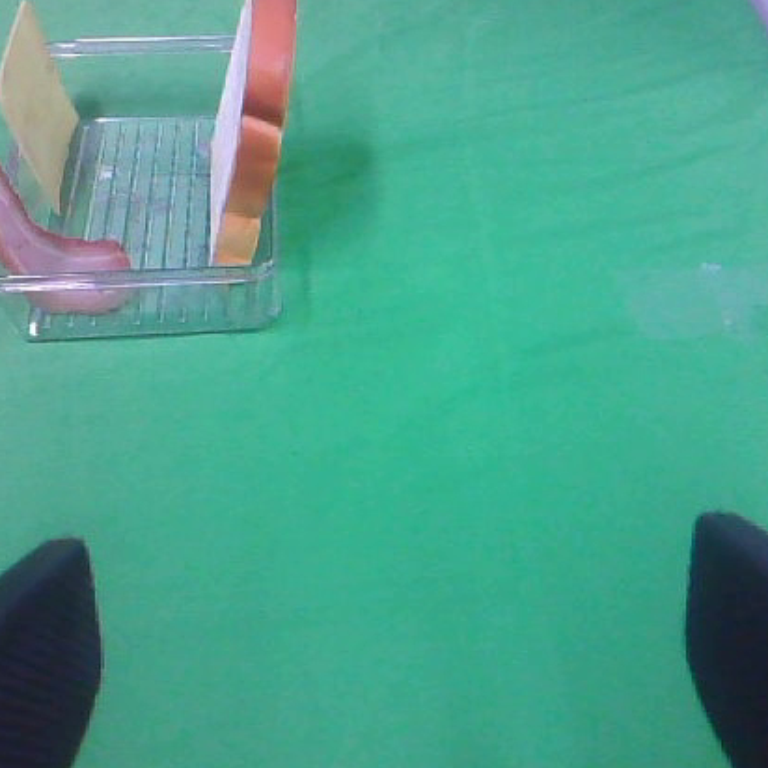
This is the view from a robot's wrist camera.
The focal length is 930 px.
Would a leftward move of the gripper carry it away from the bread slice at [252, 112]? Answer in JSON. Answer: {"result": false}
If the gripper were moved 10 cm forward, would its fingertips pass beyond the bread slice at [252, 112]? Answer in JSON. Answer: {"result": false}
